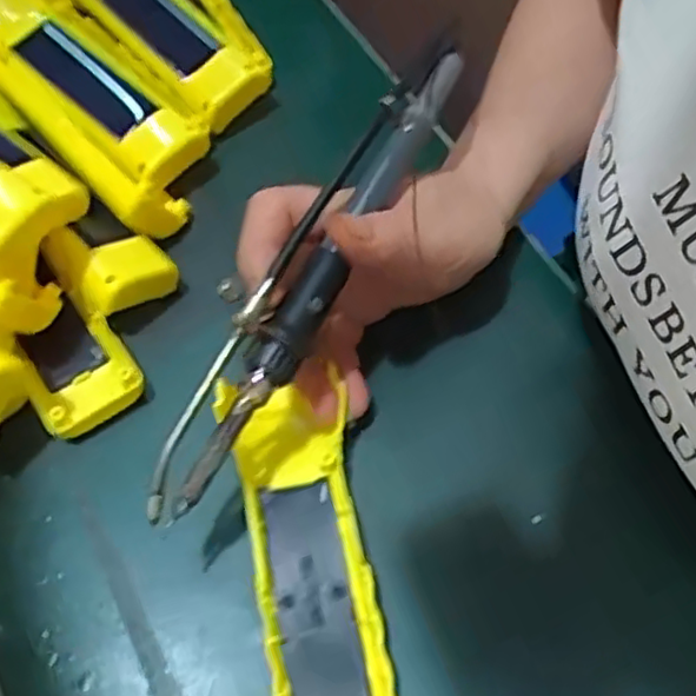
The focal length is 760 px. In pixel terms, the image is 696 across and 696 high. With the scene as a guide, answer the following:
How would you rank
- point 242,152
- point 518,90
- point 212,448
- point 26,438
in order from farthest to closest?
1. point 242,152
2. point 518,90
3. point 26,438
4. point 212,448

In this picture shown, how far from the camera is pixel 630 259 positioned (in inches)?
10.74

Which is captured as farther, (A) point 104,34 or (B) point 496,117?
(A) point 104,34

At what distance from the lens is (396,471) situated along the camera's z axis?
32.9cm

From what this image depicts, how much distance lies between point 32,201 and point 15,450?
10.6cm

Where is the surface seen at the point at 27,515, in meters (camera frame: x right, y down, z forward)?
(-0.135, 0.070, 0.317)

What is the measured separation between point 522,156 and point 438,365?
0.341ft

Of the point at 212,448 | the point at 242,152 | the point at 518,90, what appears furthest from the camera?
the point at 242,152

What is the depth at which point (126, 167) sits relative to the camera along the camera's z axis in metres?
0.364

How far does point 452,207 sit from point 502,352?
7.6cm

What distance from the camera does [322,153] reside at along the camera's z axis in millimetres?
475

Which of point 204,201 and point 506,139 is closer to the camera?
point 506,139

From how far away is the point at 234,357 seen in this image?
270mm

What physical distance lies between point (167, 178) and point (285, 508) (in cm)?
17.6

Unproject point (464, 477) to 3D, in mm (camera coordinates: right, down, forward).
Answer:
(50, 56, 328)

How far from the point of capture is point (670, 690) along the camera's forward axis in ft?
0.944

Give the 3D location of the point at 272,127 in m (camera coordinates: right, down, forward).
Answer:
(-0.043, -0.125, 0.433)

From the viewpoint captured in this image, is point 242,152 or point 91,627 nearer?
point 91,627

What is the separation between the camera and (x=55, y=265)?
34.8 cm

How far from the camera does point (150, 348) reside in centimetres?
35.4

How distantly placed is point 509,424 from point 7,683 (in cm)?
23.0

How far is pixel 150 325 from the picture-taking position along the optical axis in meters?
0.359

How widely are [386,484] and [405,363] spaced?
5.8 cm
